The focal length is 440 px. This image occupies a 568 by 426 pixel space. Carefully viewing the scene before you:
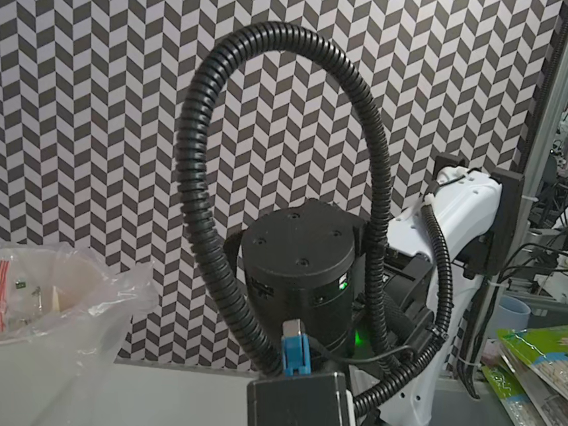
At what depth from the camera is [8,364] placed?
0.394 metres

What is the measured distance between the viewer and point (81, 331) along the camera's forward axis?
1.410ft

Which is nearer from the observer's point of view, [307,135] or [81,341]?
[81,341]

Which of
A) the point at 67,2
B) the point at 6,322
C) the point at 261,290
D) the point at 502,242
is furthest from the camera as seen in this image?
the point at 67,2

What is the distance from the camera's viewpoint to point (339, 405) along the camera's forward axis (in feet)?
0.411

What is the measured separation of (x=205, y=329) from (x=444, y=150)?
0.508m

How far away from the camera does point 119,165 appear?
0.702 metres

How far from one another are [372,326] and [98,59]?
0.573 meters

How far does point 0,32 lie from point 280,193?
44.7cm

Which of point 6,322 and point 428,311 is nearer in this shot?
point 428,311

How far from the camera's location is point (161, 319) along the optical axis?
788mm

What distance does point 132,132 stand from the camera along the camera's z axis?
2.261 feet

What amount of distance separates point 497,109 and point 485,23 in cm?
12.7

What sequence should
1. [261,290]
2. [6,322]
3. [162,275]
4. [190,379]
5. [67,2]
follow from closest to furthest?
[261,290] < [6,322] < [67,2] < [190,379] < [162,275]

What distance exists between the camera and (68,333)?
42.0 cm

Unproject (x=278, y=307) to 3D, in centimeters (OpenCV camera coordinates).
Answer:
(-0.2, 4.3, 21.2)

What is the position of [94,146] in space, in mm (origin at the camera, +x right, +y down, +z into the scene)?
(-284, -92, 692)

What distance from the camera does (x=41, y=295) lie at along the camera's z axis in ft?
1.771

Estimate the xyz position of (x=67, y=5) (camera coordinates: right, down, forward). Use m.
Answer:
(-0.295, -0.265, 0.633)

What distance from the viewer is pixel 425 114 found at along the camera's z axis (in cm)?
70.6

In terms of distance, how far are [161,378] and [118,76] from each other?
44.0cm

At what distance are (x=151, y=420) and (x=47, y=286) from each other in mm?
236

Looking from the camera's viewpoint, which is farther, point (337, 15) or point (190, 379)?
point (190, 379)
